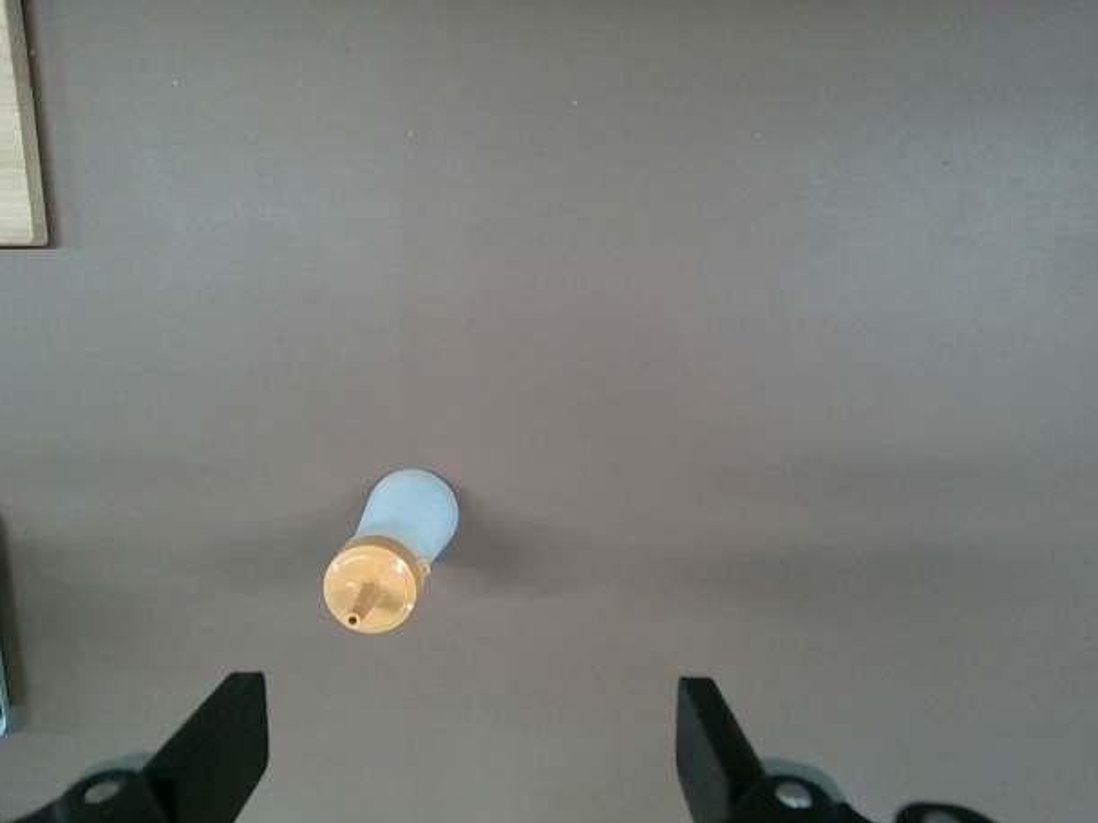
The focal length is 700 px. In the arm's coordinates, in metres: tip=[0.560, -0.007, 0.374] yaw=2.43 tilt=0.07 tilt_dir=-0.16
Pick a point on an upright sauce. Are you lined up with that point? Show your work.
Upright sauce: at (389, 558)
Spot straight below the gripper: (532, 440)
Gap right in the picture ≈ -0.075 m
Gap up in the picture ≈ -0.040 m
Picture right, in the arm's axes = (cos(yaw), sin(yaw)) = (cos(2.43), sin(2.43)) = (-0.757, 0.653)
Picture up, in the arm's axes = (-sin(yaw), cos(yaw)) = (-0.653, -0.757)
Move = gap right * picture right + gap up * picture up = -0.075 * (-0.757, 0.653) + (-0.040) * (-0.653, -0.757) = (0.083, -0.019) m
New position = tip + move = (0.560, -0.007) + (0.083, -0.019) = (0.643, -0.026) m
Distance to move = sqrt(0.083^2 + (-0.019)^2) = 0.085 m
Lined up (within 0.02 m)? 0.085 >= 0.02, so no
